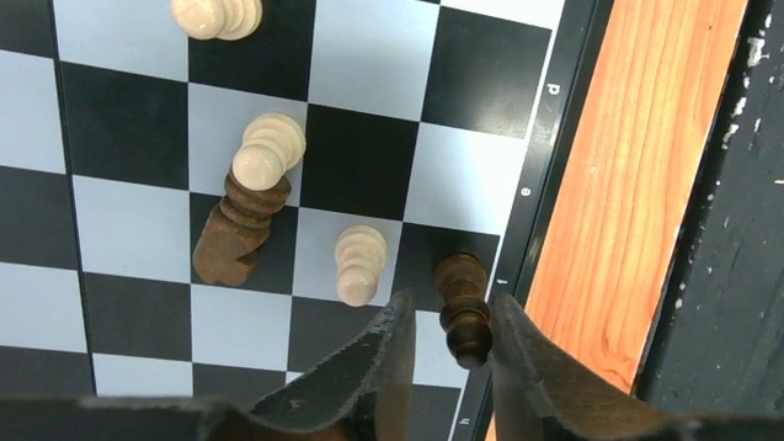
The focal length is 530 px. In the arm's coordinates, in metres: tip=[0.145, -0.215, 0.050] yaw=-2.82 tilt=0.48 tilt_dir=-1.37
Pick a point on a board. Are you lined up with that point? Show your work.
Board: pixel (411, 51)
Going straight down, the gripper lands at: (453, 302)
Gap right in the image ≈ -0.010 m
Gap up in the image ≈ 0.065 m
Image right, in the arm's axes = (cos(yaw), sin(yaw)) = (cos(-2.82), sin(-2.82)) = (-0.949, -0.316)
Image up, in the arm's axes = (-sin(yaw), cos(yaw)) = (0.316, -0.949)
Move = gap right × image right + gap up × image up = -0.010 × (-0.949, -0.316) + 0.065 × (0.316, -0.949) = (0.030, -0.059) m
Goal = tip + move = (0.145, -0.215) + (0.030, -0.059) = (0.175, -0.274) m
Distance to move = √(0.030² + (-0.059)²) = 0.066 m
Lined up (within 0.02 m)? 0.066 ≥ 0.02, so no
